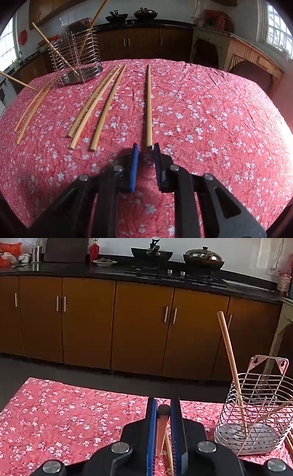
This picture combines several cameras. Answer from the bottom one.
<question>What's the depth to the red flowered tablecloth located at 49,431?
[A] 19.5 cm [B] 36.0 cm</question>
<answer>B</answer>
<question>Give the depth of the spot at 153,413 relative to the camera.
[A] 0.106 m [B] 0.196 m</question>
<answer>A</answer>
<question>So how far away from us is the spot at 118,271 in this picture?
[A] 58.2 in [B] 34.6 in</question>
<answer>A</answer>
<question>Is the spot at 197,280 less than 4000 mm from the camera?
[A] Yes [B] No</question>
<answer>A</answer>
